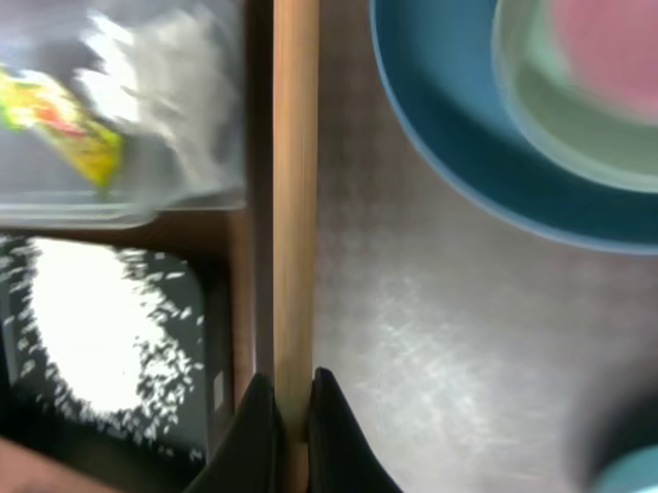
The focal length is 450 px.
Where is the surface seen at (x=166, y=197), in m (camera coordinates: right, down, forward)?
(-0.098, -0.030, 0.265)

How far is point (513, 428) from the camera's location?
0.810ft

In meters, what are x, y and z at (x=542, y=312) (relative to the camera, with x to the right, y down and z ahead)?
(0.104, 0.032, 0.232)

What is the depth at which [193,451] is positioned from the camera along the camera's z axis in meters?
0.334

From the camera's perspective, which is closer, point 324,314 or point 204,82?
point 204,82

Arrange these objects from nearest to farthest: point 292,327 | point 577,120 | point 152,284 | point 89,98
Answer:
point 292,327
point 577,120
point 89,98
point 152,284

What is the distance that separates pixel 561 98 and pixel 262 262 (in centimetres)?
17.4

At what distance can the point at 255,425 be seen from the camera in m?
0.069

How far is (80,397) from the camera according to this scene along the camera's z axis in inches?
14.67

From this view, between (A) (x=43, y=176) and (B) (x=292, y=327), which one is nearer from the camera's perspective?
(B) (x=292, y=327)

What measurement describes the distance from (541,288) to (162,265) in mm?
234

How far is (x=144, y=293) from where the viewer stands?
32.2cm

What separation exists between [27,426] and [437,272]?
1.278 ft

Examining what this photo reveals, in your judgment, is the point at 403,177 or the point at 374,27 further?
the point at 403,177

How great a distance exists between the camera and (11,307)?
385 mm

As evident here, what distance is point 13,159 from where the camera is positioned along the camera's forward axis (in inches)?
13.50

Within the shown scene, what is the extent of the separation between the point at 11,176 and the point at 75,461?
0.789 feet

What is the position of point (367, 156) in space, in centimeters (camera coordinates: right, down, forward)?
(2.0, -4.9, 24.8)

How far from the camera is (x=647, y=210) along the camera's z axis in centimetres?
18.9

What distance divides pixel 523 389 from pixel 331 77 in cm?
19.2

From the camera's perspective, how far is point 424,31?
20.1 cm

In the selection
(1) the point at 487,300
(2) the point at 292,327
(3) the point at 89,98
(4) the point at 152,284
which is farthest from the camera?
(4) the point at 152,284

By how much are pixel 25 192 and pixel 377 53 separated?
314 mm
